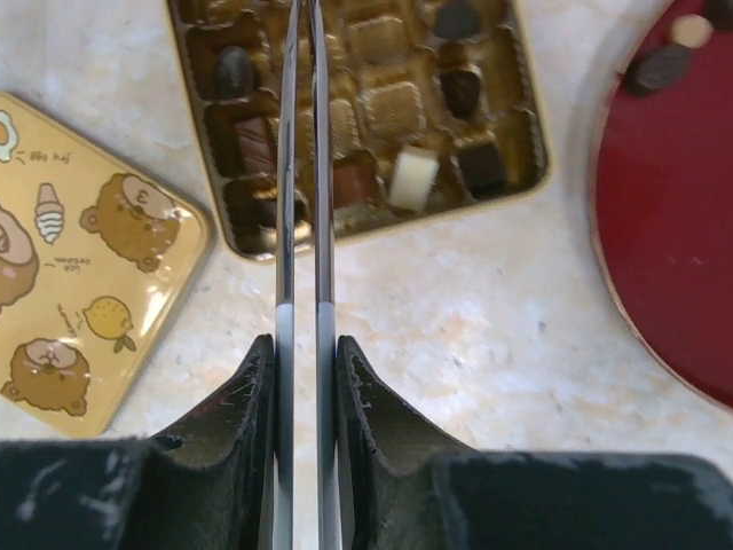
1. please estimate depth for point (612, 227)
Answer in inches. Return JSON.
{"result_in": 12.6}
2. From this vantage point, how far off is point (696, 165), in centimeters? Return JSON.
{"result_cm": 32.0}
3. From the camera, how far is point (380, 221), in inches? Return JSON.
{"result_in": 11.1}
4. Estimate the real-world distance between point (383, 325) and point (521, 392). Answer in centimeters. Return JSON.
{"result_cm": 10.1}
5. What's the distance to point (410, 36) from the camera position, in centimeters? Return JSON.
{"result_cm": 28.1}
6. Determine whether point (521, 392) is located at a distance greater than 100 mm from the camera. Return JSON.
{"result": true}
